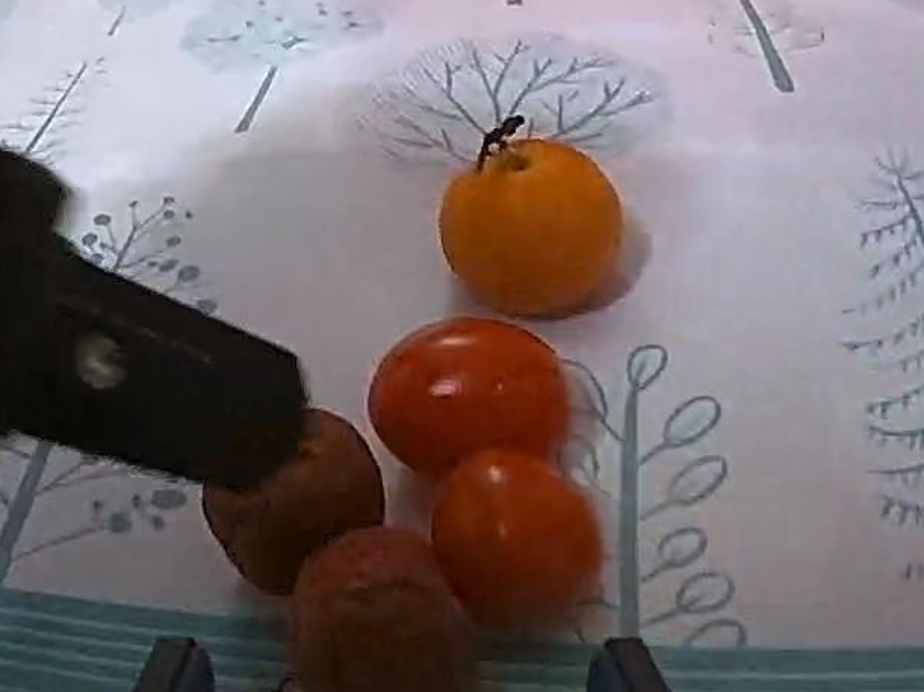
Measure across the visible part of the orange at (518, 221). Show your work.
True span: about 4.1 cm
Edges: (448, 186), (620, 272)
Span in pixels = sqrt((620 - 448)^2 + (272 - 186)^2) = 192 px
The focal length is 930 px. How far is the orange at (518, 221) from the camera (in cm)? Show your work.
Depth = focal length * true span / span in pixels = 930 * 4.1 / 192 = 19.9 cm
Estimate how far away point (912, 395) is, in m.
0.173
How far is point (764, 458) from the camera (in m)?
0.170
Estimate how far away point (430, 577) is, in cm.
13.7
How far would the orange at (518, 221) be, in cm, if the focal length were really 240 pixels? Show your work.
Depth = focal length * true span / span in pixels = 240 * 4.1 / 192 = 5.1 cm
